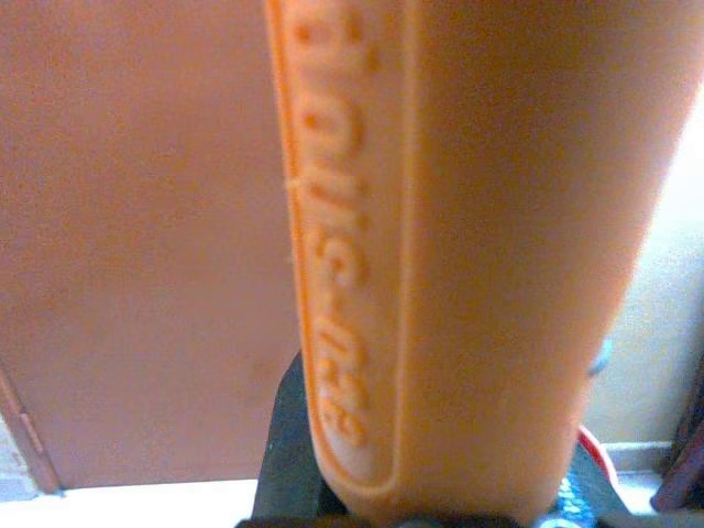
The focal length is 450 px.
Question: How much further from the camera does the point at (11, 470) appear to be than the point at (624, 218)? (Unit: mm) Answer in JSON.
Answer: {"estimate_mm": 817}

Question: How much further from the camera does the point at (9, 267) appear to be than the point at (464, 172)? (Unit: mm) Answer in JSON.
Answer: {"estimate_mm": 619}

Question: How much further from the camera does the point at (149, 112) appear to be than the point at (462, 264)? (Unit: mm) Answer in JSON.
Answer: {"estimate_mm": 517}

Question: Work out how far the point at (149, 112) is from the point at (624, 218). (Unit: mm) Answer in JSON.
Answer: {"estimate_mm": 627}

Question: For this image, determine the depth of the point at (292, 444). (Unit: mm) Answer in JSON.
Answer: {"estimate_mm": 74}

